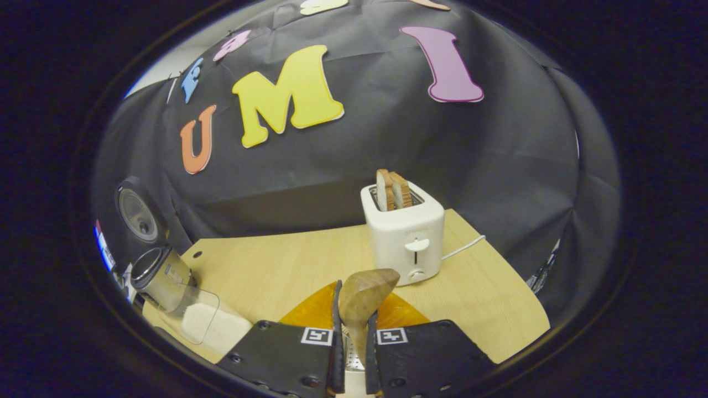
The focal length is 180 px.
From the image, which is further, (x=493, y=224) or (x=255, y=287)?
(x=493, y=224)

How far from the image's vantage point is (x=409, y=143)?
388 mm

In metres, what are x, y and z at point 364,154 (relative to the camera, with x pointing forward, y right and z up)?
(0.421, 0.035, 0.169)

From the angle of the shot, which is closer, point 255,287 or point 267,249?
point 255,287

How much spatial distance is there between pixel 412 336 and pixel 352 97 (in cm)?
47.4

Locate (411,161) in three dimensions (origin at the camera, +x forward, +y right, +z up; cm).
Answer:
(41.9, 15.2, 15.2)

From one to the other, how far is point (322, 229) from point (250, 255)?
261 millimetres

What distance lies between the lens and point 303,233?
593mm

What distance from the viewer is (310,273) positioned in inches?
15.76

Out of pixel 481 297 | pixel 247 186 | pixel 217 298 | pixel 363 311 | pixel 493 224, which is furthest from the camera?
pixel 247 186

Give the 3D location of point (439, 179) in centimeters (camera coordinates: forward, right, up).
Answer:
(44.6, 24.1, 11.2)

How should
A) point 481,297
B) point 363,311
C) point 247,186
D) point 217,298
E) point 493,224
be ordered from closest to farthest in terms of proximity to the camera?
point 363,311, point 481,297, point 217,298, point 493,224, point 247,186

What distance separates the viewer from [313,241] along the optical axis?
1.756 feet

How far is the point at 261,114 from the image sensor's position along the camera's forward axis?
0.409 m

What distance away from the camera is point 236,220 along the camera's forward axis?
0.631m

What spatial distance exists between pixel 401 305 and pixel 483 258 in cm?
33.9

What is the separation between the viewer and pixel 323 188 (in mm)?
495

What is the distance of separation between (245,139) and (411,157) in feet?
1.627

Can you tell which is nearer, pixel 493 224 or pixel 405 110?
pixel 405 110

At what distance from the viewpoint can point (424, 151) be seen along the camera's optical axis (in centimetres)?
39.7

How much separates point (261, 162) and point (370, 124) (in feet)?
1.112

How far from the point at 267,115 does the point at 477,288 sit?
68.9cm

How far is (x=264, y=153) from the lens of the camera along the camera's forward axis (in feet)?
1.551
